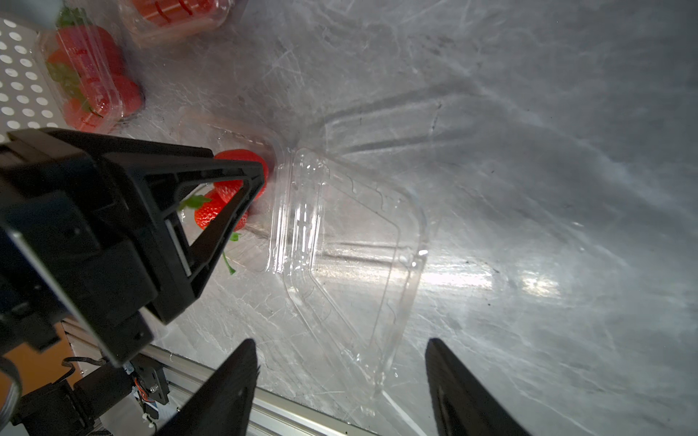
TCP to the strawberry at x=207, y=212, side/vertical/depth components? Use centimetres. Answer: left: 10.7 cm, then up: 0.2 cm, then forward: 10.8 cm
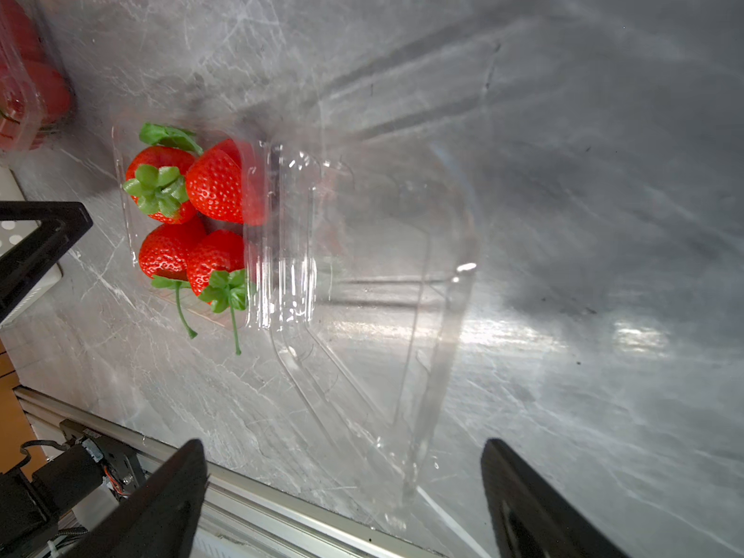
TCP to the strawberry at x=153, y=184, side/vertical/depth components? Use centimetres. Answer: left: 10.0 cm, then up: 5.4 cm, then forward: 10.3 cm
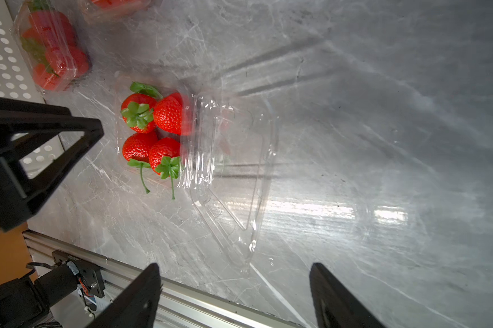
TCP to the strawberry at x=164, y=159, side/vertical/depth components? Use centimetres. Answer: left: 7.3 cm, then up: 0.7 cm, then forward: 11.2 cm
